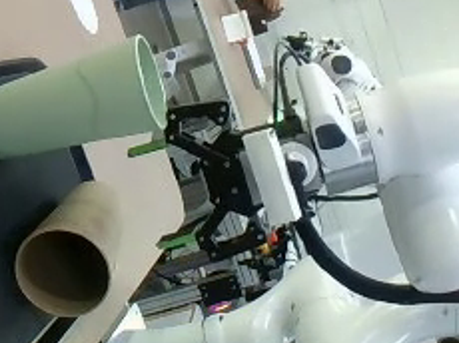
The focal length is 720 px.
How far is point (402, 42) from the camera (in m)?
5.01
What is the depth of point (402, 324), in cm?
101.0
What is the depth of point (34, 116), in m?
0.61
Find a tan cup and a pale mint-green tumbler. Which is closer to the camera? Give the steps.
Tan cup: pixel (64, 262), depth ≈ 68.8 cm
Pale mint-green tumbler: pixel (100, 96), depth ≈ 58.9 cm
Compare the depths: 58.9 < 68.8
Closer: pale mint-green tumbler
